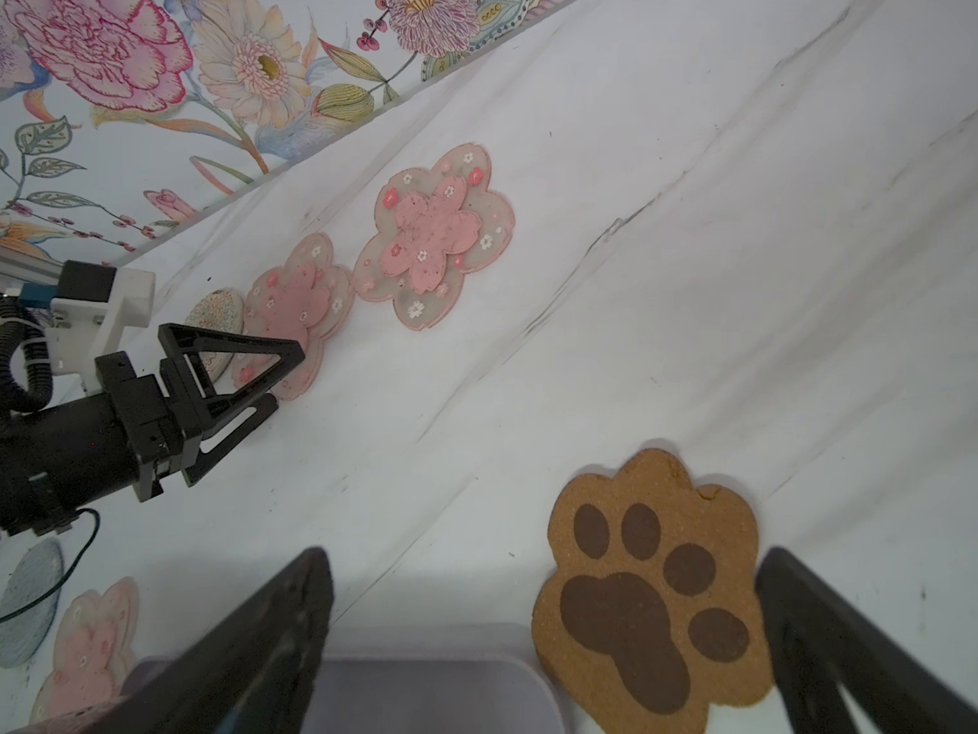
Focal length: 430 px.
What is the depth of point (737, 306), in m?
0.24
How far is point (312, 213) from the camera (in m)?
0.44
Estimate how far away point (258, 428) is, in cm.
37.8
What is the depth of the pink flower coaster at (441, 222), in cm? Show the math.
Physical size ≈ 14.6 cm
Edge pixels: (368, 300), (491, 166)
Size in the image = √((491 - 368)² + (300 - 166)²) = 182 px
Distance = focal length × physical size / size in the image = 430 × 14.6 / 182 = 34.5 cm
